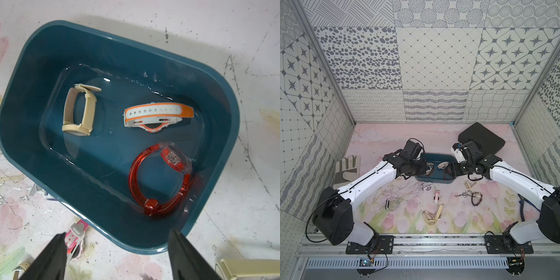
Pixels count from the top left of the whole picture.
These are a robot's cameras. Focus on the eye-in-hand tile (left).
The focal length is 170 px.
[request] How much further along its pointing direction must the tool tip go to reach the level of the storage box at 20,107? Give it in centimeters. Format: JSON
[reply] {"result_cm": 16.3}
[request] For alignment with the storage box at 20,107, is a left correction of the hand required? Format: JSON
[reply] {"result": true}
